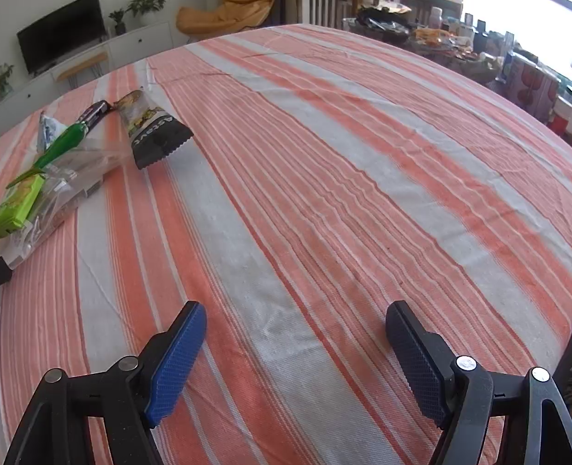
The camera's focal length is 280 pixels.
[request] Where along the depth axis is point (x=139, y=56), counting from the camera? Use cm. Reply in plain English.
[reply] The camera depth at point (x=139, y=56) is 197.3 centimeters.
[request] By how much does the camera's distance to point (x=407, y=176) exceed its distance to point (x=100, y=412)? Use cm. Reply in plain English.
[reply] The depth of point (x=407, y=176) minus the depth of point (x=100, y=412) comes out to 12.1 centimeters.
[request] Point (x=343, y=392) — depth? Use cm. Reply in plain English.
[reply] Seen from the camera, point (x=343, y=392) lies at a depth of 9.8 centimeters.
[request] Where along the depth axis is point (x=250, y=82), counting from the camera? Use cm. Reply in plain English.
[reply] The distance from the camera to point (x=250, y=82) is 29.1 centimeters.
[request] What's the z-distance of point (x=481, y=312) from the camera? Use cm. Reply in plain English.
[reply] The camera's distance to point (x=481, y=312) comes out to 11.3 centimeters.
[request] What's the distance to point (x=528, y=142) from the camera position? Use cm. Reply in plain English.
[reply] Relative to the camera, point (x=528, y=142) sits at a depth of 21.7 centimeters.
